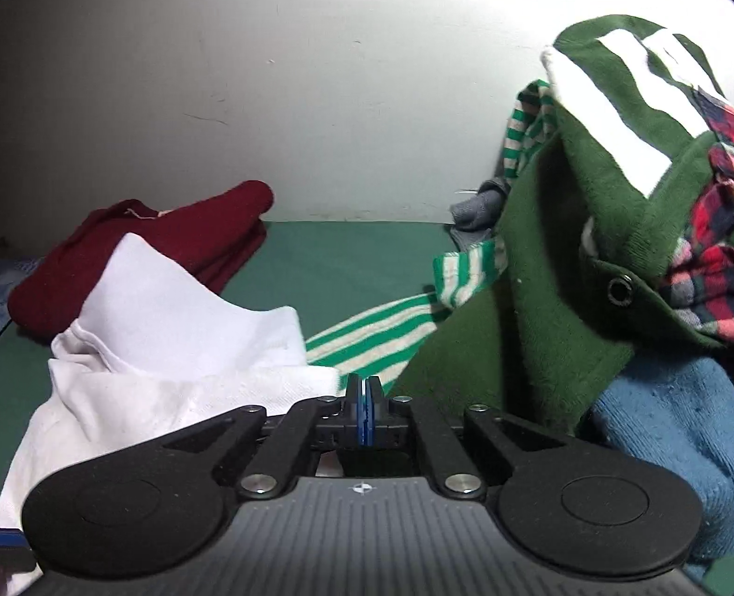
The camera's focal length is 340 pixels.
Of the two, point [167, 315] and point [78, 236], the one nearest the camera is point [167, 315].
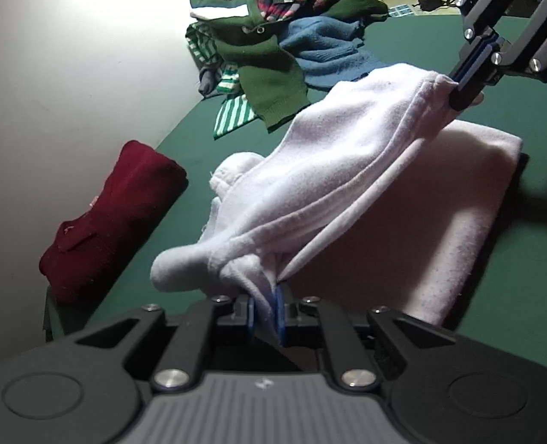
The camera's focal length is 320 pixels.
Of the two, point [19, 246] and point [352, 358], the one nearest the camera is point [352, 358].
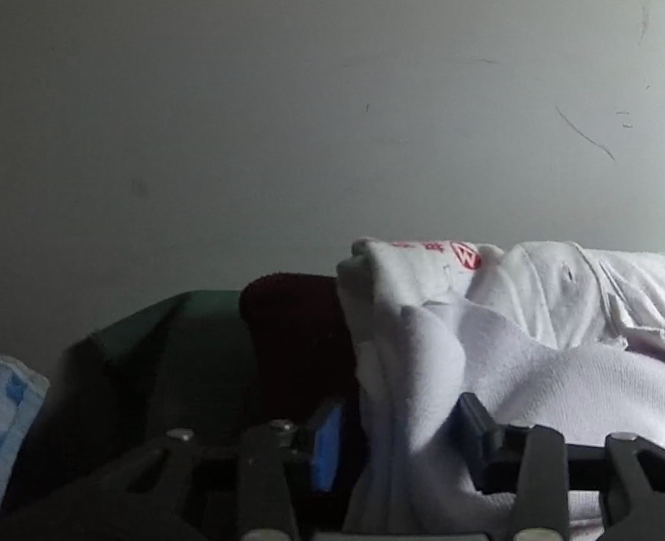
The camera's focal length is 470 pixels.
Of the two, point [211, 133] and point [545, 514], the one nearest the camera is point [545, 514].
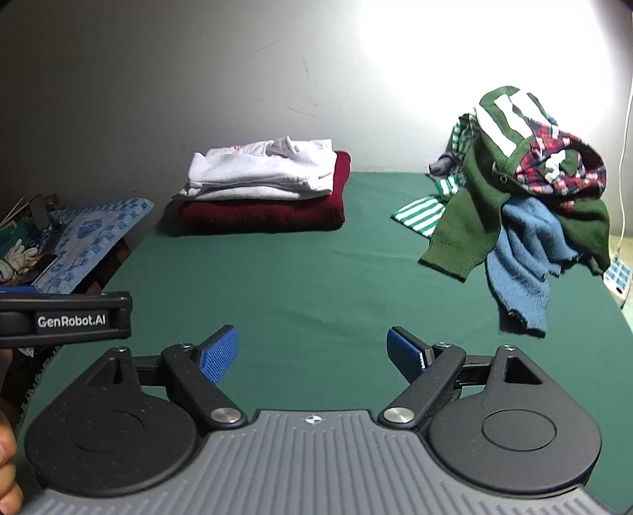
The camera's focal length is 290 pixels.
Of the two, point [335, 71] and point [256, 174], the one nearest the camera is point [256, 174].
